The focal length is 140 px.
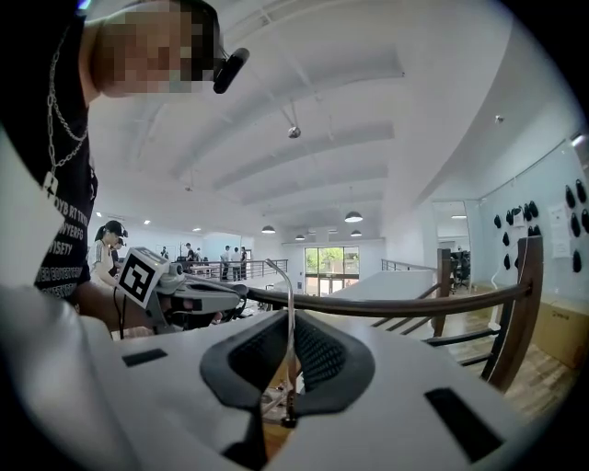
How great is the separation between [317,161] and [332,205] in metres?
2.083

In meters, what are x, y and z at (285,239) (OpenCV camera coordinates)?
(-0.386, 0.041, 6.038)

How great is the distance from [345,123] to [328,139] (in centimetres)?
52.4

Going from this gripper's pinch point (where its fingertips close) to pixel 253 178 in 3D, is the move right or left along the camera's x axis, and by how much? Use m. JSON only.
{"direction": "left", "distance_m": 1.270}

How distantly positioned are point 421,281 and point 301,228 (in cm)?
507.4

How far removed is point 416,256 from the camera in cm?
251.4

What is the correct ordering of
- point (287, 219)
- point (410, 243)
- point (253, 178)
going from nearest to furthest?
point (410, 243) < point (253, 178) < point (287, 219)

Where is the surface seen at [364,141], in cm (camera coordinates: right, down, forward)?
(151.8, -211.0, 244.1)

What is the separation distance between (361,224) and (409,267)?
3.411 metres

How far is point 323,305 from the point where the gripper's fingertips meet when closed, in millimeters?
633

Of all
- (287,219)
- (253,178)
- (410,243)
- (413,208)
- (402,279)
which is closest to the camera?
(402,279)

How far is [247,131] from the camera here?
7.517 feet

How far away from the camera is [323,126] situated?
228.8cm

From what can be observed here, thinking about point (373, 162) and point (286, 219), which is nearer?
point (373, 162)

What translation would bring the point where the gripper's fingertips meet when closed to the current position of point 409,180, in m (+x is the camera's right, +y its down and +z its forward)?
(2.177, -1.154, 1.966)

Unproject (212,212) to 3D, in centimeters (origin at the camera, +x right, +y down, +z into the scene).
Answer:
(-314.3, -102.1, 478.5)

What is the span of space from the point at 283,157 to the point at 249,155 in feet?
2.803

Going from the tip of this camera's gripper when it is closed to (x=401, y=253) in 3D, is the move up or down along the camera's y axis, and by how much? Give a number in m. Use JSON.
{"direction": "down", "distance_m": 0.383}

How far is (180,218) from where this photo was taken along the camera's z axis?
4.281 metres

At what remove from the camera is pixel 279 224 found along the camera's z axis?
606.5cm

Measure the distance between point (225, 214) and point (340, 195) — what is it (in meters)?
4.463

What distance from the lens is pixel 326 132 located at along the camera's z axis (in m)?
2.428

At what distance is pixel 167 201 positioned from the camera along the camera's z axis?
12.088ft

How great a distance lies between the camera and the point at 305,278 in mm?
5999

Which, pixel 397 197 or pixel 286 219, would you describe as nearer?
pixel 397 197

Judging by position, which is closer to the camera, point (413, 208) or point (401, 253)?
point (413, 208)

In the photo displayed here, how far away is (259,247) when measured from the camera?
18.407 feet
